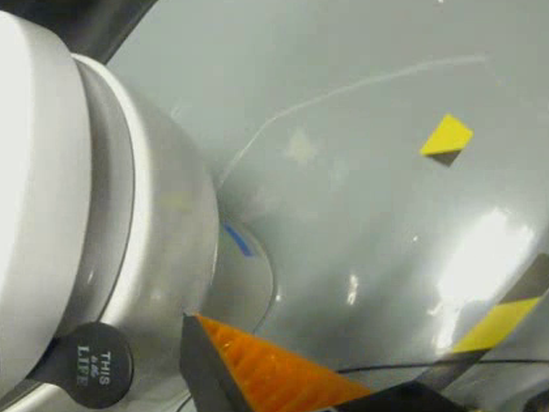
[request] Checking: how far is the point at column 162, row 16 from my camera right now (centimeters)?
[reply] Looks like 73.8 centimeters.
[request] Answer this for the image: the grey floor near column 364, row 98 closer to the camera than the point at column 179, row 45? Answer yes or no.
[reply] yes
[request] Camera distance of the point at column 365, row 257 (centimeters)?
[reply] I'd say 44.5 centimeters.
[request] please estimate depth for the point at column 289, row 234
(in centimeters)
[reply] That's 49.7 centimeters.
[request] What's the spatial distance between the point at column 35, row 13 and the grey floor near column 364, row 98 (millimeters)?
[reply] 652 millimeters or so.
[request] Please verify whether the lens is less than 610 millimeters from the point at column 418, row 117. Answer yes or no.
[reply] yes
